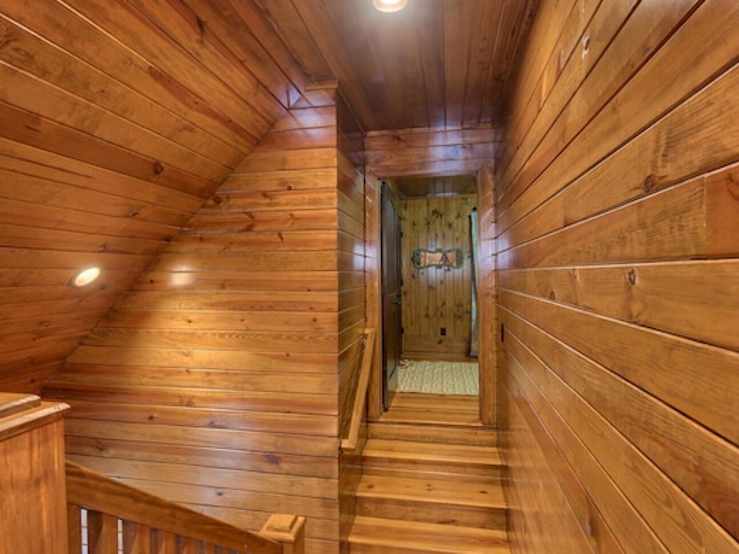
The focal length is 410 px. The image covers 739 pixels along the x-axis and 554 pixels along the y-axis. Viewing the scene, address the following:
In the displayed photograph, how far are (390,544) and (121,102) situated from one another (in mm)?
2708

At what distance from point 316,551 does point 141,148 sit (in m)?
2.32

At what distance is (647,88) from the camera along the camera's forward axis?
734 millimetres

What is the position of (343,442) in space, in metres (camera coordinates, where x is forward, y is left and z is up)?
(2.36, 0.16, -0.95)

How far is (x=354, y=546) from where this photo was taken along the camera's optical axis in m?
2.52

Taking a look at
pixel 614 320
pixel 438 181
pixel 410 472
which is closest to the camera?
pixel 614 320

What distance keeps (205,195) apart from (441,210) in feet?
13.1

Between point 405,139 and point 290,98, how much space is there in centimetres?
112

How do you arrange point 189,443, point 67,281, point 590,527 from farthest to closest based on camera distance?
point 189,443, point 67,281, point 590,527

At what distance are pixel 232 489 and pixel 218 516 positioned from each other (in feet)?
0.61

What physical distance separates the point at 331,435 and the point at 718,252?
6.88 feet

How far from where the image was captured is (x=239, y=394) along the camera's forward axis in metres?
2.40

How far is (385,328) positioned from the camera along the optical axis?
3379mm

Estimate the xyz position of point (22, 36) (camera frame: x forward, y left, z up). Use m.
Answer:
(1.07, 0.97, 0.67)

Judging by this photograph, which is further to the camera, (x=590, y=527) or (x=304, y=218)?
(x=304, y=218)

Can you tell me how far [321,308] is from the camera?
7.58 feet

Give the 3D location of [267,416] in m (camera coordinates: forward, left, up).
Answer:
(2.37, 0.60, -0.82)

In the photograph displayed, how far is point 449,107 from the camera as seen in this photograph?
2.68 meters

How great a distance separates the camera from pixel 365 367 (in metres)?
2.86

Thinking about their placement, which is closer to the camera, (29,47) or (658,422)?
(658,422)

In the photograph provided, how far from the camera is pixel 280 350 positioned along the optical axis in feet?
7.72

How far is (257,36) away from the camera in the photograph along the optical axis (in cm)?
167
